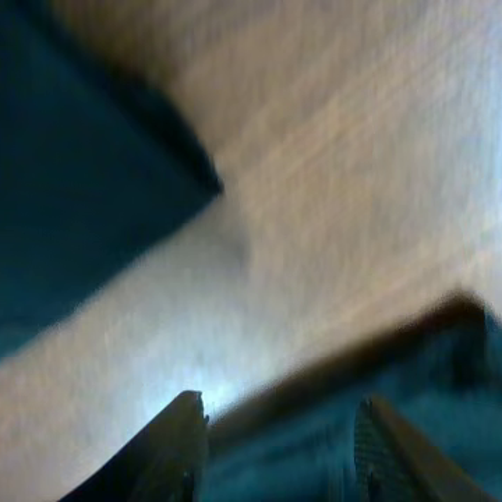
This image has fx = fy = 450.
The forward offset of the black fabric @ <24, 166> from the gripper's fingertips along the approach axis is 5.4 centimeters.
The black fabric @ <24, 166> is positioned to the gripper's left.
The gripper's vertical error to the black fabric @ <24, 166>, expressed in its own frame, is 3.9 centimeters up.
